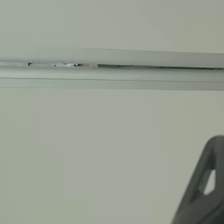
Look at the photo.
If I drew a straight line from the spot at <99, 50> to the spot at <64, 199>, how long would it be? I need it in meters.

Looks like 0.374 meters.

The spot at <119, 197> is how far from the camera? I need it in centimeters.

The spot at <119, 197> sits about 85.7 centimeters away.

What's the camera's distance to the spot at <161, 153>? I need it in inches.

Somewhere near 30.5 inches.

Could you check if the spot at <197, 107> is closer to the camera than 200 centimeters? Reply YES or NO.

YES

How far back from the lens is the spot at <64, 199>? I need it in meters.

The camera is 0.892 meters from the spot at <64, 199>.

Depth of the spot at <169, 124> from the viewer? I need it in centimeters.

Depth: 73.6 centimeters.

